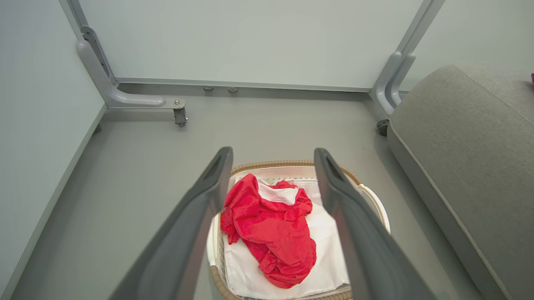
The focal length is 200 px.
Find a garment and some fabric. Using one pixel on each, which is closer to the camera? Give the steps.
Garment: at (264, 221), depth ≈ 36.8 cm
Fabric: at (460, 130), depth ≈ 42.5 cm
Comparison: 36.8 < 42.5
Closer to the camera: garment
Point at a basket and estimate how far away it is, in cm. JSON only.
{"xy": [284, 170], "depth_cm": 43.3}
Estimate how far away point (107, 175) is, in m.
0.51
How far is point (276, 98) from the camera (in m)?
0.81
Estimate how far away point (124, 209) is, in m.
0.46
